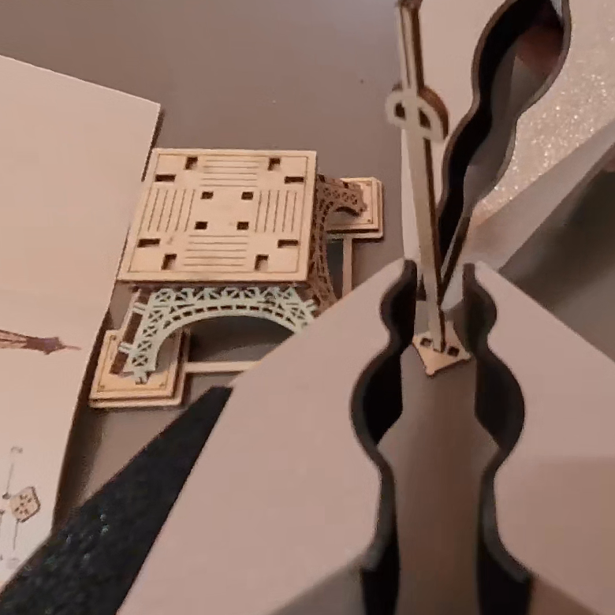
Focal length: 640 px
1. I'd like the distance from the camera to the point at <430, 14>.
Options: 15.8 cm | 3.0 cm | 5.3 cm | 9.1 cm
15.8 cm
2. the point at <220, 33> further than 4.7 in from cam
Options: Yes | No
Yes
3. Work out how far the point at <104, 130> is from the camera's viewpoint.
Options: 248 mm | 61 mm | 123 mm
248 mm
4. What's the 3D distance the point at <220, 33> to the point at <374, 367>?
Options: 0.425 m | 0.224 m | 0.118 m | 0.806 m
0.224 m
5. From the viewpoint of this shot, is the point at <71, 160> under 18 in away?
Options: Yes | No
Yes
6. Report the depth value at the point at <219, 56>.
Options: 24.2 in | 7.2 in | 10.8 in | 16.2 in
10.8 in
